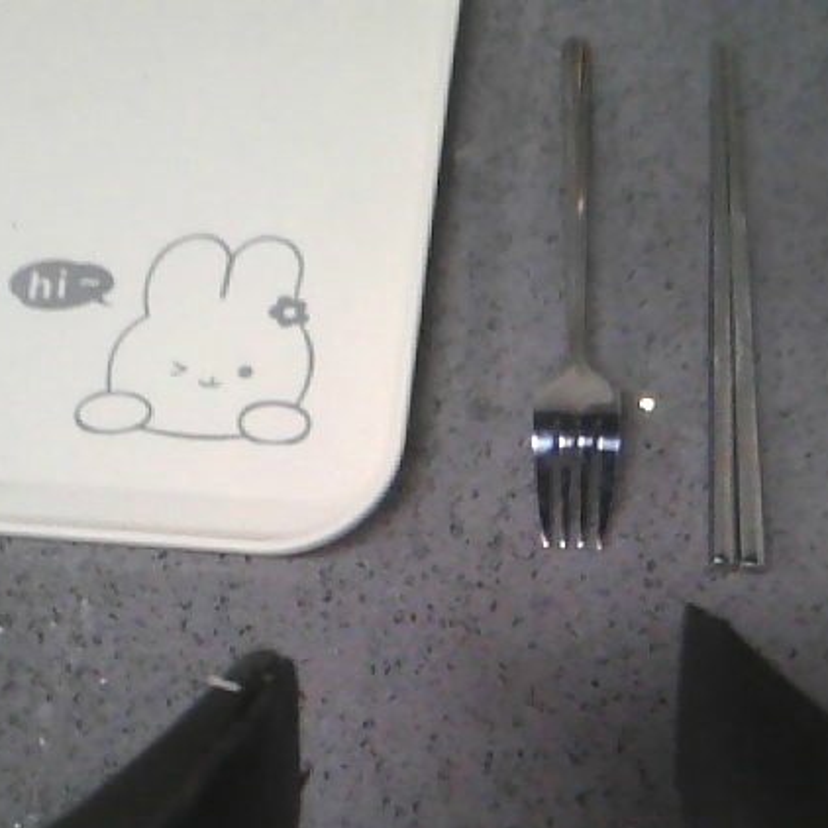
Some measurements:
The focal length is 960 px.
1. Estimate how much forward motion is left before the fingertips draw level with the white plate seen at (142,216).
215mm ahead.
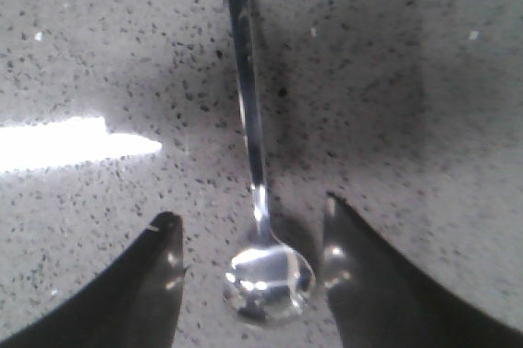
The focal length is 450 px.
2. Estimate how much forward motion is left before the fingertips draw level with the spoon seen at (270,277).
53mm ahead.
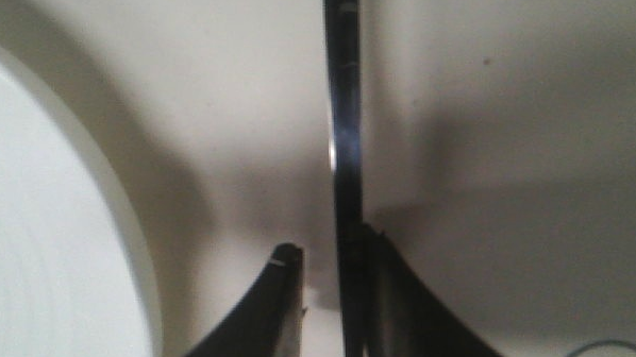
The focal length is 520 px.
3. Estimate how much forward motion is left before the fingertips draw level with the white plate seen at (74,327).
26mm ahead.
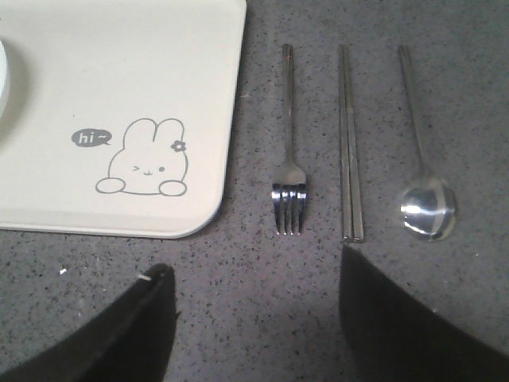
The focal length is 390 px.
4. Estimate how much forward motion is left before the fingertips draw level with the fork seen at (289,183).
171mm ahead.
